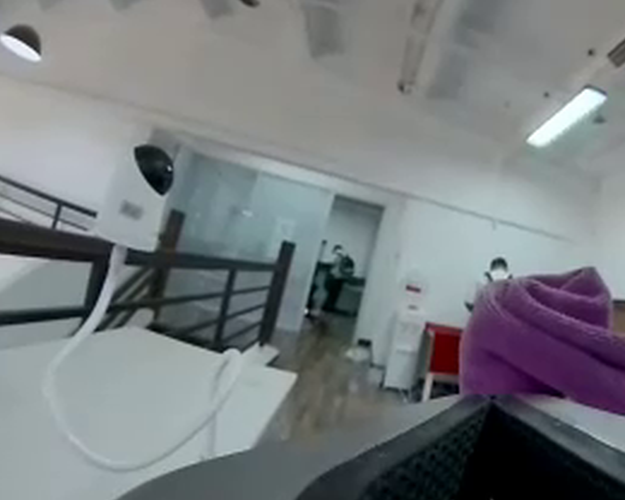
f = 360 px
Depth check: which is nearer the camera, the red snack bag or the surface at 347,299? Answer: The camera can't see the red snack bag from here.
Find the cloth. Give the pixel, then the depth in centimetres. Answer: 551,340, 12 cm
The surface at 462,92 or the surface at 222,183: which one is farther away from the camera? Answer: Of the surface at 462,92 and the surface at 222,183, the one sitting further away is the surface at 222,183.
